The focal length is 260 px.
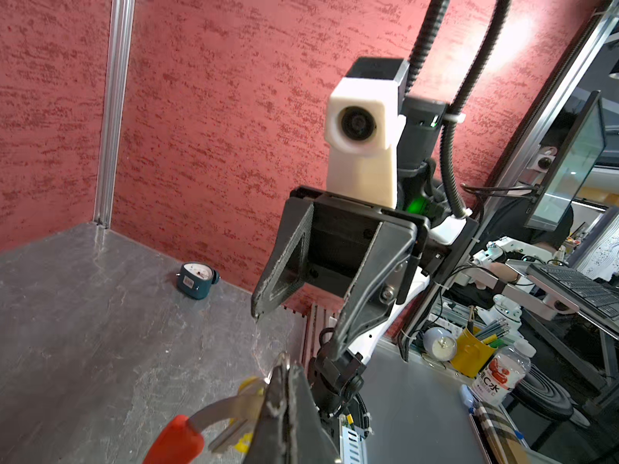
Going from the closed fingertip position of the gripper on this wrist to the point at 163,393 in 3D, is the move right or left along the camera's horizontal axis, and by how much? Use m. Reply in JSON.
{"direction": "left", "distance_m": 0.244}

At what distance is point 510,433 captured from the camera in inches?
25.25

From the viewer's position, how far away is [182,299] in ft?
2.07

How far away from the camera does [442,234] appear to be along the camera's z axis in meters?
0.42

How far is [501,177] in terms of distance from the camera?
2.206 ft

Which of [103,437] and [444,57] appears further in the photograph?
[444,57]

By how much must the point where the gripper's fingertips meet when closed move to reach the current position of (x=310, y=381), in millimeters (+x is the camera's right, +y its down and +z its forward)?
(9, 213, 401)

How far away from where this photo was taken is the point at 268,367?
569 mm

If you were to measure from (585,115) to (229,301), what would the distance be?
0.80 meters

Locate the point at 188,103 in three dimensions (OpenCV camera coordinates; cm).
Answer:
(-33.3, -33.0, 68.8)

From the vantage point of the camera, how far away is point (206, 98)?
0.68 metres

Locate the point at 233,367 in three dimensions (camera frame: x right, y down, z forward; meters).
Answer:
(-0.159, 0.264, 0.532)

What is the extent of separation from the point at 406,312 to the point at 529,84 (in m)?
0.61

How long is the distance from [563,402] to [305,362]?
4.439 feet

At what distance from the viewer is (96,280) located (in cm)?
56.7

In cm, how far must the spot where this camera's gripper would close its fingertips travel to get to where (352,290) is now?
6.1

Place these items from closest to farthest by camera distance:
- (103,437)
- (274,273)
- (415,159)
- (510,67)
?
(274,273), (415,159), (103,437), (510,67)

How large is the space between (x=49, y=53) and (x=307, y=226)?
0.72 m

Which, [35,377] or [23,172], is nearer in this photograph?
[35,377]

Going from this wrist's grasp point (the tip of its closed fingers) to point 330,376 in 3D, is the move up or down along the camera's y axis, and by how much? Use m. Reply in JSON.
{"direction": "down", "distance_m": 0.186}

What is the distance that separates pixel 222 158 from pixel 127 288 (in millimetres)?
397

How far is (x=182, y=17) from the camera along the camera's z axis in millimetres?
629

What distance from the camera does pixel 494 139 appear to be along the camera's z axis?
673mm

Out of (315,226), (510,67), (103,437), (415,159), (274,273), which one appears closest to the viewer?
(274,273)

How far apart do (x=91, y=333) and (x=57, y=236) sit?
34.4 cm

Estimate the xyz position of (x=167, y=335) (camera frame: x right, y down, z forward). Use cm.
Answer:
(-30.1, 20.5, 52.7)

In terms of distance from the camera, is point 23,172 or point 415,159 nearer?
point 415,159
